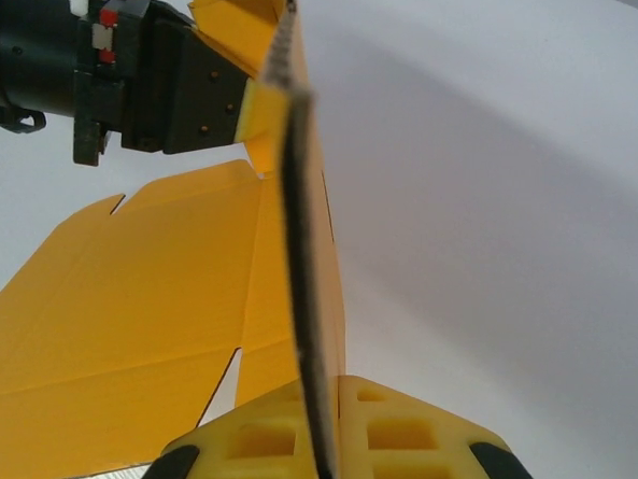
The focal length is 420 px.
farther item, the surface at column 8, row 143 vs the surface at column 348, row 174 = The surface at column 8, row 143.
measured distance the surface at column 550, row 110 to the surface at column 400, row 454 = 35 cm.
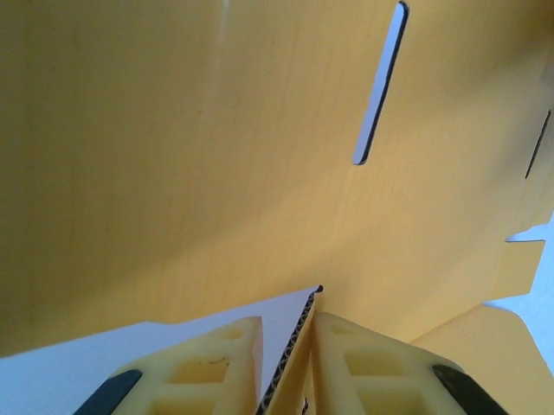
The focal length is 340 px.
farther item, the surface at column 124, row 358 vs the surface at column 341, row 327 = The surface at column 124, row 358.
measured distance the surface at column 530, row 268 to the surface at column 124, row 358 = 25 cm.
